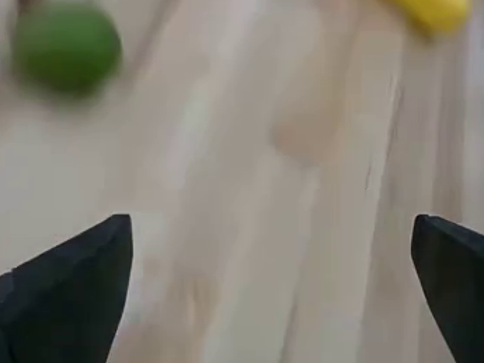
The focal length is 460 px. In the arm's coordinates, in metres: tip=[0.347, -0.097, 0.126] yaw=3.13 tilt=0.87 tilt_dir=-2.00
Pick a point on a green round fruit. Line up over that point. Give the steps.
Green round fruit: at (66, 39)
Where the gripper would land: (136, 297)
Error right in the picture ≈ -0.053 m
Error up in the picture ≈ 0.109 m
Picture right, in the arm's axes = (cos(yaw), sin(yaw)) = (cos(3.13), sin(3.13)) = (-1.000, 0.012)
Picture up, in the arm's axes = (-sin(yaw), cos(yaw)) = (-0.012, -1.000)
Move = error right * picture right + error up * picture up = -0.053 * (-1.000, 0.012) + 0.109 * (-0.012, -1.000) = (0.052, -0.110) m
New position = tip + move = (0.347, -0.097) + (0.052, -0.110) = (0.399, -0.207) m
Distance to move = sqrt(0.052^2 + (-0.110)^2) = 0.122 m
Already lined up (within 0.02 m)? 0.122 >= 0.02, so no
